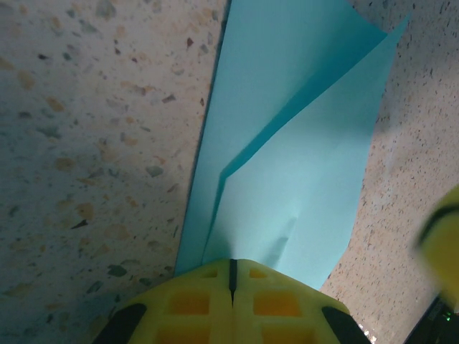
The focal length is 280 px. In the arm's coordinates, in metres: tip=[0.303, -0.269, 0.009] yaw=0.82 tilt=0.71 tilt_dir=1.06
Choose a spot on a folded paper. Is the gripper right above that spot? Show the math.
Folded paper: at (287, 143)
Spot straight below the gripper: (228, 270)
Error right in the picture ≈ 0.025 m
Error up in the picture ≈ 0.040 m
Picture right, in the arm's axes = (cos(yaw), sin(yaw)) = (cos(0.82), sin(0.82)) = (0.682, 0.731)
Picture up, in the arm's axes = (-sin(yaw), cos(yaw)) = (-0.731, 0.682)
Move = error right × picture right + error up × picture up = 0.025 × (0.682, 0.731) + 0.040 × (-0.731, 0.682) = (-0.012, 0.046) m
Target = tip + move = (0.303, -0.269) + (-0.012, 0.046) = (0.291, -0.223) m
Distance to move = √((-0.012)² + 0.046²) = 0.048 m
Lined up (within 0.02 m)? 0.048 ≥ 0.02, so no
